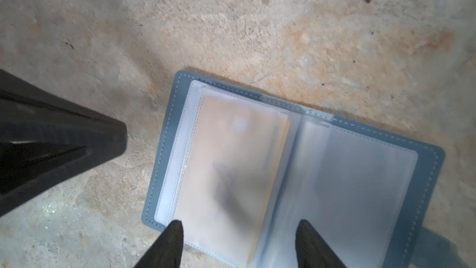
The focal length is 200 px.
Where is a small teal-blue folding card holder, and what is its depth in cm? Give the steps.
Pixel: (425, 172)
Edges: (157, 155), (418, 234)
Size in pixels = √((418 − 157)² + (234 − 155)²) = 273 px
True size ≈ 15.9 cm
Depth = focal length × true size ÷ size in pixels = 200 × 15.9 ÷ 273 = 11.6 cm
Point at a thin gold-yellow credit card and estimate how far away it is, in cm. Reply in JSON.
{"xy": [232, 166], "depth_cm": 12.6}
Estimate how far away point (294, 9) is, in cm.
12.7
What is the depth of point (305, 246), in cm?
7.9
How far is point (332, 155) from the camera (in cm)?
11.6
